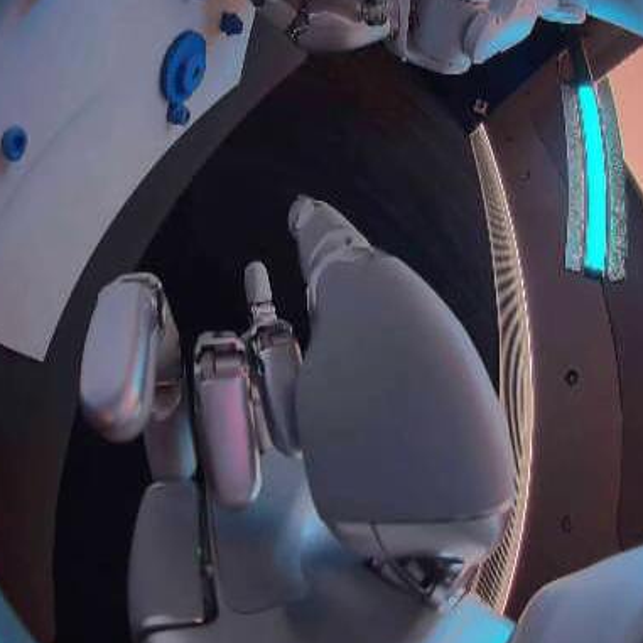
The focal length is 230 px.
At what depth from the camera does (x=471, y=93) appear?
166.7 cm

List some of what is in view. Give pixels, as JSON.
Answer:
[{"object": "board", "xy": [24, 243]}]

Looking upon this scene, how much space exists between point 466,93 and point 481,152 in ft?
2.093

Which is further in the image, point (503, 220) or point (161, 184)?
point (503, 220)

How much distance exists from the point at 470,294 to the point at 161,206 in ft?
4.511

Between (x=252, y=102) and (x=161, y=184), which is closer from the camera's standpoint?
(x=161, y=184)

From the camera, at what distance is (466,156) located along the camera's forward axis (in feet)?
5.479

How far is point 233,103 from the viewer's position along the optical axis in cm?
30.2

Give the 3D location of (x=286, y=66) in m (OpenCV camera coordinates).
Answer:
(-0.087, -0.496, 0.411)

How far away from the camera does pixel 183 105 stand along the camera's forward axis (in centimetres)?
16.8

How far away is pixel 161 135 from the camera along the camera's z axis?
17.5 cm

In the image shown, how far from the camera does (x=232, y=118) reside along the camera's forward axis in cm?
33.1

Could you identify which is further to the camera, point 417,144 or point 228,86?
point 417,144

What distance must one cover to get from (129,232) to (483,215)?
6.934 ft

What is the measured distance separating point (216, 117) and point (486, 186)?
7.287 ft

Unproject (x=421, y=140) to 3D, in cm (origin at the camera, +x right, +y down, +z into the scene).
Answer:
(68.7, -98.9, 127.4)

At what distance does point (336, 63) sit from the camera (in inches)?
43.04

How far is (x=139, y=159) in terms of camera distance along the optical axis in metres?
0.161
